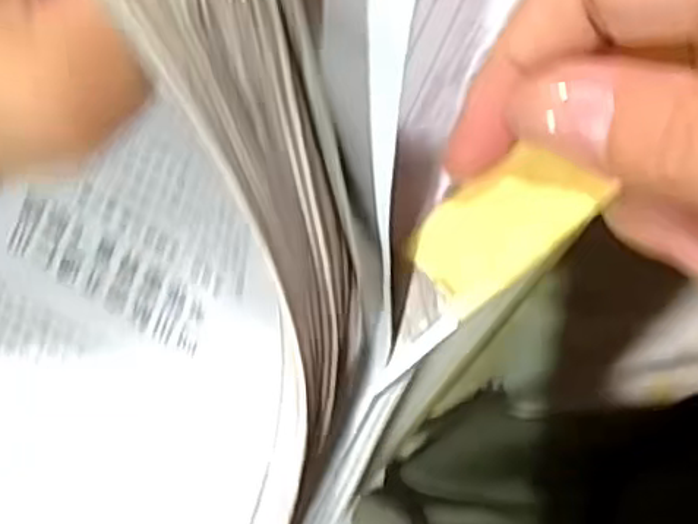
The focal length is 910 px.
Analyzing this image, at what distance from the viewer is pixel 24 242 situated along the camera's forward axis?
19.0 centimetres

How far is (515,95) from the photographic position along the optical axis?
15.2cm

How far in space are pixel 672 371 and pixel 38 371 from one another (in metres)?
0.241

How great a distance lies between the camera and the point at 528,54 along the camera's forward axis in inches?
5.90

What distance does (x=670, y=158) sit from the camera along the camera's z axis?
5.45 inches

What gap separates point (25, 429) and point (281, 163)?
0.354ft

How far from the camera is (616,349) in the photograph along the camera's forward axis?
0.346 metres

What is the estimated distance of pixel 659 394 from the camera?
0.343 m

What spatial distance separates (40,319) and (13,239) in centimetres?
1.8

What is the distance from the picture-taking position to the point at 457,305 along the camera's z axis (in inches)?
6.79

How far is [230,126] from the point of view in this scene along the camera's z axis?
11.7 cm

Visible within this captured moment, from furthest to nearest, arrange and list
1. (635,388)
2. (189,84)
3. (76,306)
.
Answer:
(635,388), (76,306), (189,84)

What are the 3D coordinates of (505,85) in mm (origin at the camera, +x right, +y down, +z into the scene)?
(26, -30, 152)

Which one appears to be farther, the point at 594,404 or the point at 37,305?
the point at 594,404

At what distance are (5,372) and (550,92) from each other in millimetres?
128

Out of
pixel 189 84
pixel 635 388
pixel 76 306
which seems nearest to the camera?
pixel 189 84

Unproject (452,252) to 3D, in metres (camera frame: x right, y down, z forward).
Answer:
(0.019, -0.002, 0.171)

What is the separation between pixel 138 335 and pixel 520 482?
0.730 feet

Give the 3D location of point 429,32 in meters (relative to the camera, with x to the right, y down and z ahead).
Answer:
(0.015, -0.043, 0.170)

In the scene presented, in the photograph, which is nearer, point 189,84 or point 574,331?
point 189,84

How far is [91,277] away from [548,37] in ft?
0.335

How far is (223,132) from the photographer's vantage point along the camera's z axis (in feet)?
0.383

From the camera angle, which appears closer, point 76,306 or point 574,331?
point 76,306
